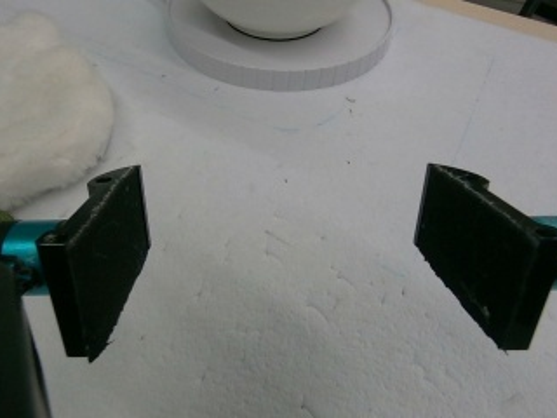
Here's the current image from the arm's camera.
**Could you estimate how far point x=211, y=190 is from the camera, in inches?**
7.5 in

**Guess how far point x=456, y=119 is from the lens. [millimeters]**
237 mm

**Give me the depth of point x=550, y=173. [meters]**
0.215 m

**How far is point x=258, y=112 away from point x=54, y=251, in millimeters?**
177 mm

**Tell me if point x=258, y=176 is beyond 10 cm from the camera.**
yes

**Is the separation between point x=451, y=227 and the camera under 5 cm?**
no

